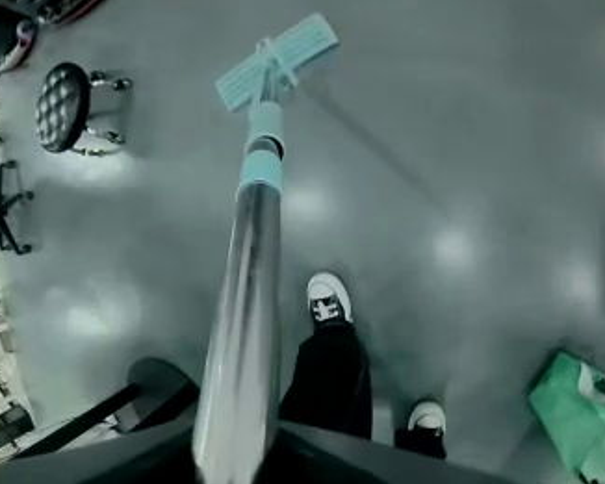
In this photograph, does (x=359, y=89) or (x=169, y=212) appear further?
(x=169, y=212)

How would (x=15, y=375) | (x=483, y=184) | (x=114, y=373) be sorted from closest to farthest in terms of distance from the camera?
1. (x=483, y=184)
2. (x=114, y=373)
3. (x=15, y=375)

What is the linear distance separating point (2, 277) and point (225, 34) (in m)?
2.63

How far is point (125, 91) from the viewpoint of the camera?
2.932 ft

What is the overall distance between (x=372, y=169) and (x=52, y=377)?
252.0 cm

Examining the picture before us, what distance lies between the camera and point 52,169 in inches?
43.10

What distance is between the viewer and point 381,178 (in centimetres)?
70.5

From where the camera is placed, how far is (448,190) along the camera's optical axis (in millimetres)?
665

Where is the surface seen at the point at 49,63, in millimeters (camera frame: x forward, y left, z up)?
(1024, 1294, 1045)

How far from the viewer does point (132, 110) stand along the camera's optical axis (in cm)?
89.0

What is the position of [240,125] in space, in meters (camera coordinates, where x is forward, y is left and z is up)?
(0.786, 0.170, 0.345)

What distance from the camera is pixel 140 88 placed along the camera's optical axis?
0.87 metres

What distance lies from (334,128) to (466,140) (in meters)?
0.32

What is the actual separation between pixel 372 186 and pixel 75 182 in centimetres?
127.2

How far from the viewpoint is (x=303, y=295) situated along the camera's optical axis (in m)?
0.80

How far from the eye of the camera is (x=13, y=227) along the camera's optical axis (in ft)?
4.38

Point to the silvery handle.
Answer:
(244, 282)

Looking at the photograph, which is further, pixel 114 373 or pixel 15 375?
pixel 15 375
